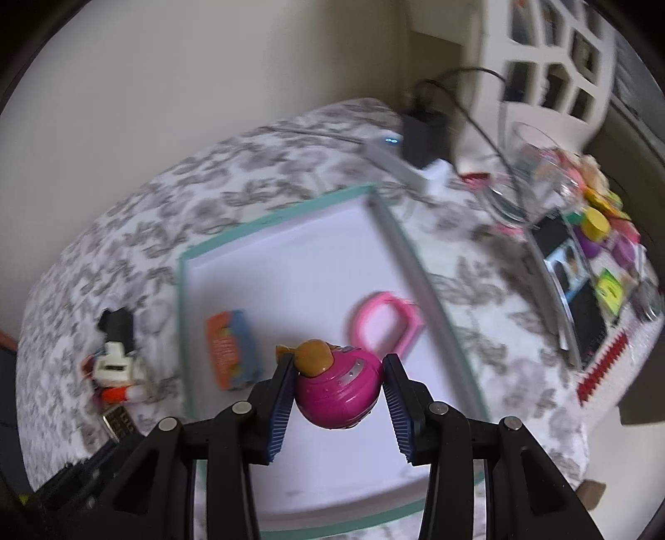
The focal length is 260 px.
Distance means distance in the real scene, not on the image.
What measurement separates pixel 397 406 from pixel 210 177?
41.7 cm

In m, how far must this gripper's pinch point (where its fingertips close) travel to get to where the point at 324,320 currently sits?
0.096

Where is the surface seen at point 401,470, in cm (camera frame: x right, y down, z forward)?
(5.1, 14.1, 16.2)

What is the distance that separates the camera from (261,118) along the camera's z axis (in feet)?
1.322

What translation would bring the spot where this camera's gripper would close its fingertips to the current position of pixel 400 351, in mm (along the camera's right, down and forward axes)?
(46, 8, 55)

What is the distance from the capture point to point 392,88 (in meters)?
0.414

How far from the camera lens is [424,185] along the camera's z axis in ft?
0.865

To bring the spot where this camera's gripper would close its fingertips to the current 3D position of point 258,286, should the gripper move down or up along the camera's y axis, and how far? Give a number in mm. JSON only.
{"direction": "up", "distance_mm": 42}

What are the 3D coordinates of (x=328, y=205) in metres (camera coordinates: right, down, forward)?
(-0.009, -0.093, 0.261)

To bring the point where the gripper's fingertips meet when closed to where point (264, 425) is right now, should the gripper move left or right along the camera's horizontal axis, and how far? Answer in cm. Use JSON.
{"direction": "left", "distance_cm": 2.4}

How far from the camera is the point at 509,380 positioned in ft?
0.589

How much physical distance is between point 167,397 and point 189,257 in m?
0.157

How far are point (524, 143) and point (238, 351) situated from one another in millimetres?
387

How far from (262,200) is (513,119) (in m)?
0.337

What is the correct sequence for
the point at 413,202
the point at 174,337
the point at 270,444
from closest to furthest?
the point at 270,444 → the point at 174,337 → the point at 413,202

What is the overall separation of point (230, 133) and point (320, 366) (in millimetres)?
502

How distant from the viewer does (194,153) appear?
402 mm

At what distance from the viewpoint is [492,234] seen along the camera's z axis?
0.801 ft

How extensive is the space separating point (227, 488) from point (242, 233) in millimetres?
251

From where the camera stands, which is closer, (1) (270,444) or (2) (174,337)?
(1) (270,444)

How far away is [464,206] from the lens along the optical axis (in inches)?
10.41

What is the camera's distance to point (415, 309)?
21.8cm

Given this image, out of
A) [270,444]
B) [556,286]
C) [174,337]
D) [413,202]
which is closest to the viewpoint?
[270,444]

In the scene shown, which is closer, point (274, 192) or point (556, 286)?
point (556, 286)

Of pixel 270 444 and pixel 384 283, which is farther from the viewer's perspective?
pixel 384 283

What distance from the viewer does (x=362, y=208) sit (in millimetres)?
273

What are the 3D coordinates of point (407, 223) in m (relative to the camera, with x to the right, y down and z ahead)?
(0.076, -0.075, 0.261)
